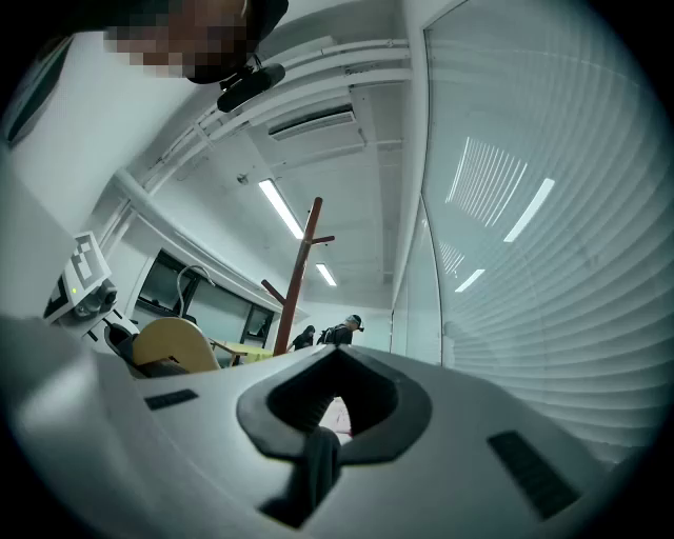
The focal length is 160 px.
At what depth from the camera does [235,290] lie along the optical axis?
296.9cm

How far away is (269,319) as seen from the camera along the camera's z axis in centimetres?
426.0

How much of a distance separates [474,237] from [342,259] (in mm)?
3580

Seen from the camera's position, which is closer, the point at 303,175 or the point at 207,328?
the point at 303,175

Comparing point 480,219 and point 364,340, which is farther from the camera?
point 364,340

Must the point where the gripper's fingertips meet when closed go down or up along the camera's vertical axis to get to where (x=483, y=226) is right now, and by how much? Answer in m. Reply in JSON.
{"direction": "up", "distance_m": 0.175}

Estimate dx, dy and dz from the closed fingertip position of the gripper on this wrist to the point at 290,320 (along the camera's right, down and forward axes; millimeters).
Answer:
(-118, 90, 294)

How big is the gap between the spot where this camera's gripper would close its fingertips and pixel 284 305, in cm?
33.1

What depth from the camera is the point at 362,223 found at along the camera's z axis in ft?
9.444

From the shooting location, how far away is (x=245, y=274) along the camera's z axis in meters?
2.828

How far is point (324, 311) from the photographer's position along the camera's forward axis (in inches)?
187.54

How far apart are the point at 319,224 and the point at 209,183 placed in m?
2.171

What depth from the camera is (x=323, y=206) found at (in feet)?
8.683

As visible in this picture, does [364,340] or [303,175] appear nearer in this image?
[303,175]

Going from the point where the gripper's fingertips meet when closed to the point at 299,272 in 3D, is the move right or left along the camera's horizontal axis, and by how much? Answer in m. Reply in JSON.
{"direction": "left", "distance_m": 0.101}

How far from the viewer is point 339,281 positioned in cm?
509.1

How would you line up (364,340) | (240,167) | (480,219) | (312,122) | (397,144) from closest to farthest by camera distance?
(480,219) → (312,122) → (397,144) → (240,167) → (364,340)

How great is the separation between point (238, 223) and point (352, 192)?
227.8cm

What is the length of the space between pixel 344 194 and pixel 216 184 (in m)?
2.298

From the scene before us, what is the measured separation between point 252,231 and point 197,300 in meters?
1.789

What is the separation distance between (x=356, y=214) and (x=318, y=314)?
10.758 ft

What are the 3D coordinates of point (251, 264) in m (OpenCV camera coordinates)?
(-1.864, -0.042, 3.191)

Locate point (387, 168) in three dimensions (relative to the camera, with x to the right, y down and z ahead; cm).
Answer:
(67.4, -133.1, 191.2)

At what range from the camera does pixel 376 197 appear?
2.333 meters

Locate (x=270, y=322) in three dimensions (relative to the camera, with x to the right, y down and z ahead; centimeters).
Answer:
(-193.4, 161.1, 423.1)

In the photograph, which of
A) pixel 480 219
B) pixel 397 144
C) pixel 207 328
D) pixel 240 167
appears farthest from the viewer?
pixel 207 328

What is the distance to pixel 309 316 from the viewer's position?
15.603 ft
